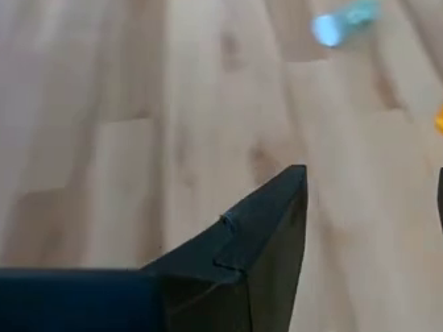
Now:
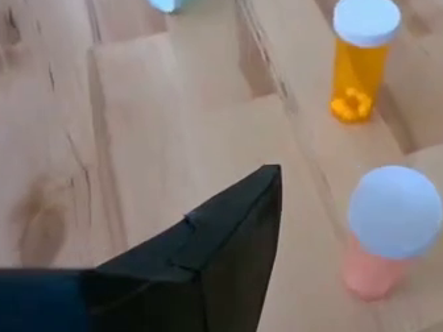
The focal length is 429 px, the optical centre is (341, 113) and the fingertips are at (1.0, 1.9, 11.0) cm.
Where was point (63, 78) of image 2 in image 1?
[267, 81]
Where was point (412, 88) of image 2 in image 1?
out of view
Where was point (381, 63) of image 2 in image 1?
out of view
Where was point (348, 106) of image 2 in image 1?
out of view
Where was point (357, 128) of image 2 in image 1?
out of view
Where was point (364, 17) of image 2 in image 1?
out of view
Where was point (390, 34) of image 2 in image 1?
out of view
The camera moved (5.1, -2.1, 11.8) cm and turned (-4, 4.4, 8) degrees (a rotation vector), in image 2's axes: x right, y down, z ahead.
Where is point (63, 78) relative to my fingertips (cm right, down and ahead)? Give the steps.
Same point in image 1: (267, 81)
Lens distortion: small
Corrected for the turn = (267, 81) rotated by (4, -4.4, -8) degrees = (226, 63)
Shift in x = 226 - 63 = 163 px
Pixels from centre = 226 - 341 = -115 px
Depth = (focal length · move right - pixels from centre · move ahead) / shift = (429 · 5.1 - (-115) · 11.8) / 163 = (2187.9 - (-1357)) / 163 = 3544.9 / 163 = 21.7 cm
Right of the camera ≈ -14.2 cm
Down from the camera ≈ -1.8 cm
From the fingertips = (right, down, depth) - fingertips = (-14.2, -1.8, 21.7) - (1.0, 1.9, 11.0) = (-15.2, -3.7, 10.7) cm
Would the fingertips close on that exact spot? no
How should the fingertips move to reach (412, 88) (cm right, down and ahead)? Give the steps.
Same point in image 1: out of view, so can't triangulate
Estimated depth ≈ 23.0 cm
Right of the camera = (x - centre x) · depth / focal length = (412 - 341) · 23.0 / 429 = 3.8 cm
Down from the camera = (y - centre y) · depth / focal length = (88 - 113) · 23.0 / 429 = -1.3 cm
From the fingertips = (right, down, depth) - fingertips = (3.8, -1.3, 23.0) - (1.0, 1.9, 11.0) = (2.8, -3.2, 12.0) cm
Would the fingertips close on that exact spot? no
